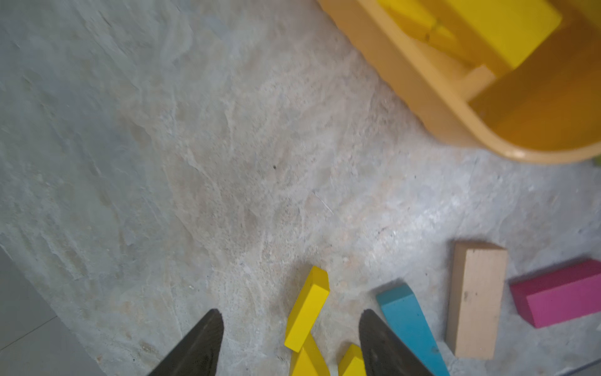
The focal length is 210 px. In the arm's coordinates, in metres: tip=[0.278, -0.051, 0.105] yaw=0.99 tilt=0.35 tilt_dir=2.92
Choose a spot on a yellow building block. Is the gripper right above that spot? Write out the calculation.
Yellow building block: pixel (314, 294)
Where the gripper would land: (305, 241)
Offset right in the picture ≈ 0.008 m
Offset up in the picture ≈ -0.029 m
Picture right, in the arm's axes = (cos(yaw), sin(yaw)) = (cos(0.99), sin(0.99)) = (0.549, 0.836)
Picture up, in the arm's axes = (-sin(yaw), cos(yaw)) = (-0.836, 0.549)
Move = offset right * picture right + offset up * picture up = 0.008 * (0.549, 0.836) + (-0.029) * (-0.836, 0.549) = (0.029, -0.009) m
New position = tip + move = (0.278, -0.051) + (0.029, -0.009) = (0.307, -0.060) m
Distance to move = sqrt(0.029^2 + (-0.009)^2) = 0.030 m
Lined up (within 0.02 m)? 0.030 >= 0.02, so no
